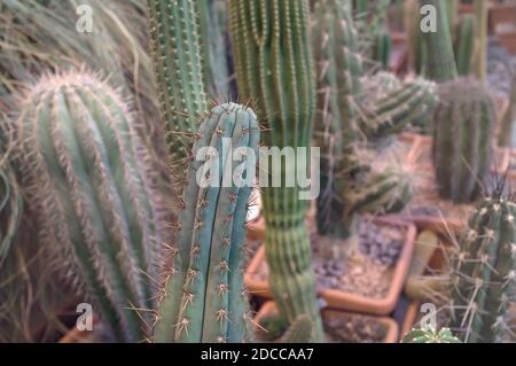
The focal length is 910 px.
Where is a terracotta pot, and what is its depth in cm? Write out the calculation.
Location: (343, 296)
Endpoints: (249, 289), (405, 273)
Size in pixels = sqrt((405 - 249)^2 + (289 - 273)^2) = 157 px
Physical size ≈ 19.2 cm
Distance from the camera = focal length * physical size / size in pixels = 910 * 19.2 / 157 = 111.3 cm
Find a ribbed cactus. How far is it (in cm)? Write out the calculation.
Location: (92, 194)
Endpoints: (57, 75), (135, 341)
Size in pixels = sqrt((135 - 57)^2 + (341 - 75)^2) = 277 px
Physical size ≈ 29.2 cm
Distance from the camera = focal length * physical size / size in pixels = 910 * 29.2 / 277 = 95.9 cm
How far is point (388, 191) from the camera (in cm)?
109.7
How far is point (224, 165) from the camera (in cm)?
71.5
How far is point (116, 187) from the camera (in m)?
0.96
